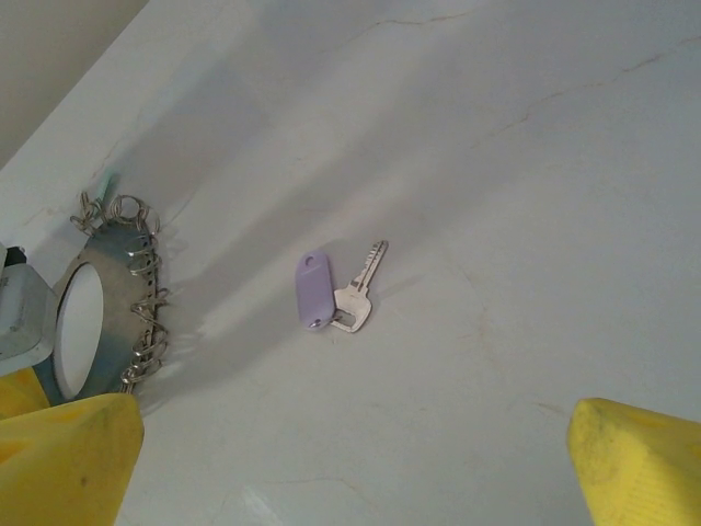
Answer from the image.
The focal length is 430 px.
What's the depth to the point at (216,355) in centimeters? Reply in plain English.
=> 24.7 centimetres or so.
What's the depth to the point at (682,231) in centimeters? Reply in plain English.
=> 17.4 centimetres or so.
What's the depth to the point at (54,364) in centimeters? Reply in plain English.
=> 30.6 centimetres or so.
What's the depth to the lilac tag near (312,290) in centimeters? Reply in plain English.
=> 23.3 centimetres or so.
What's the depth to the point at (388,141) in centimeters? Reply in plain English.
=> 26.6 centimetres or so.
What's the depth to the point at (356,356) in centimeters? Reply in plain English.
=> 21.0 centimetres or so.
